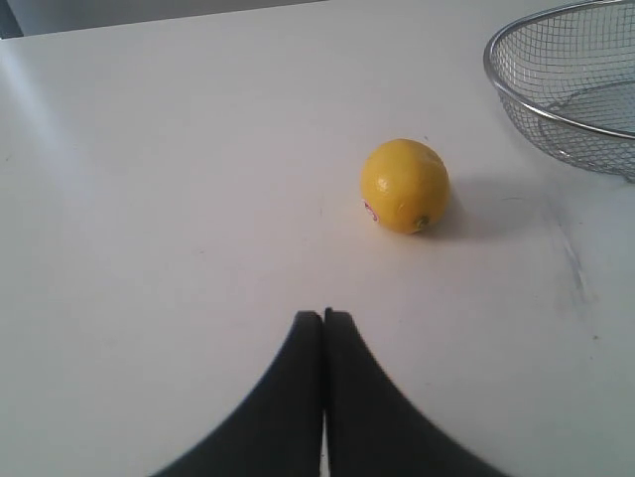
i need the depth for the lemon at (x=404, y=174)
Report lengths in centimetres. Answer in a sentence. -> From where the picture was taken, the lemon at (x=404, y=174) is about 29.0 cm away.
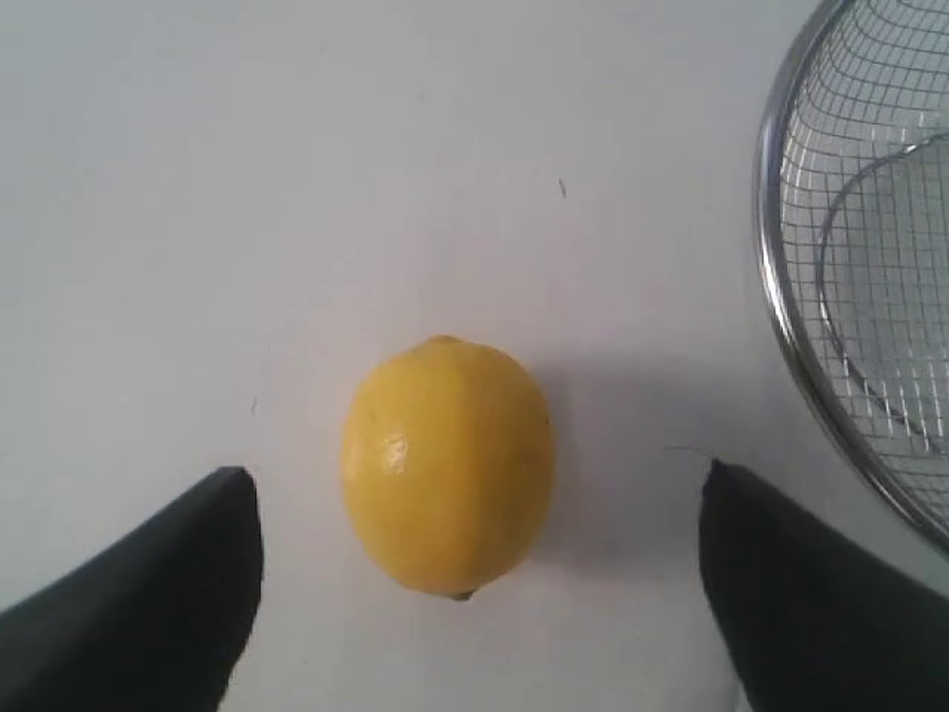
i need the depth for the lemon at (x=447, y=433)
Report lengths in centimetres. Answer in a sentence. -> From where the picture was taken, the lemon at (x=447, y=433) is about 17.6 cm away.
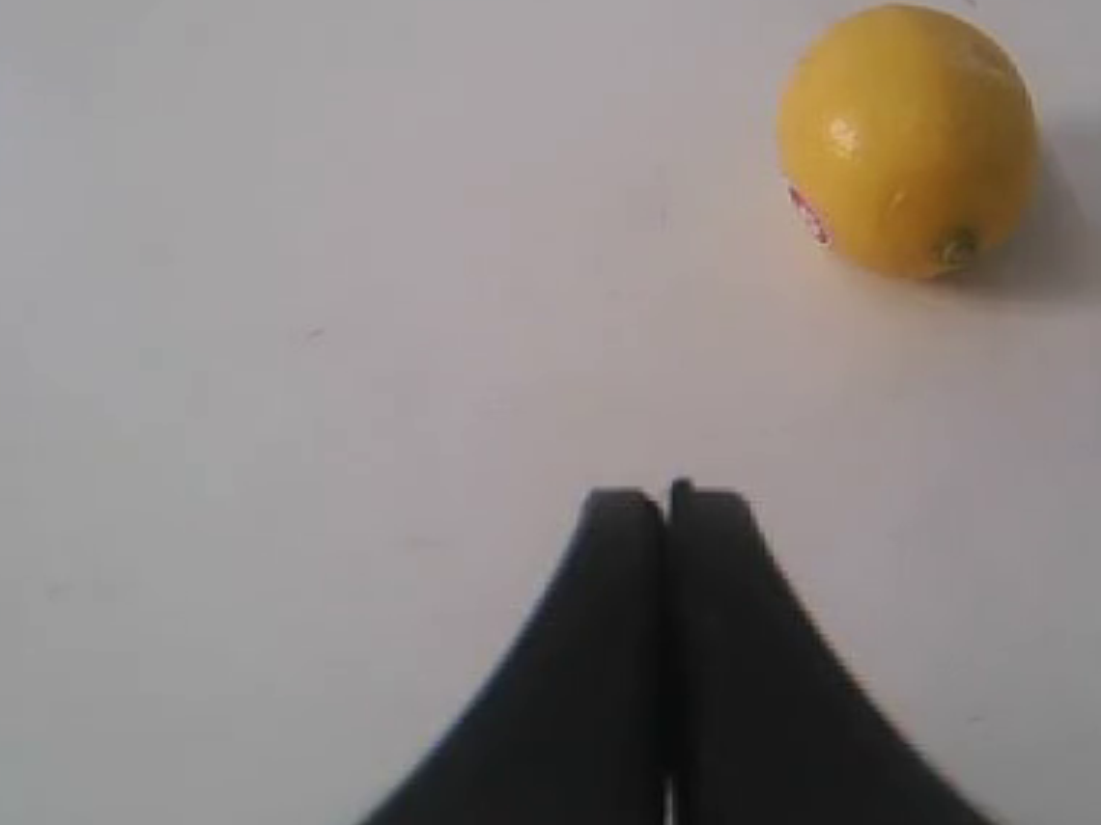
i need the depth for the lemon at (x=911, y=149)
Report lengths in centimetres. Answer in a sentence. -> From where the picture was taken, the lemon at (x=911, y=149) is about 28.8 cm away.
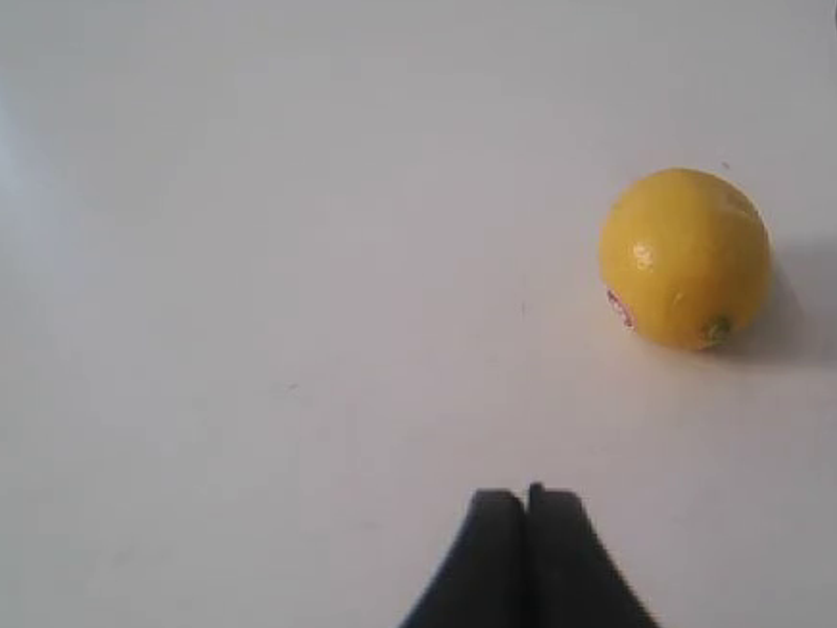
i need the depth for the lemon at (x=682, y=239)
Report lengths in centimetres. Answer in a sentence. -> From where the picture was taken, the lemon at (x=682, y=239) is about 29.1 cm away.
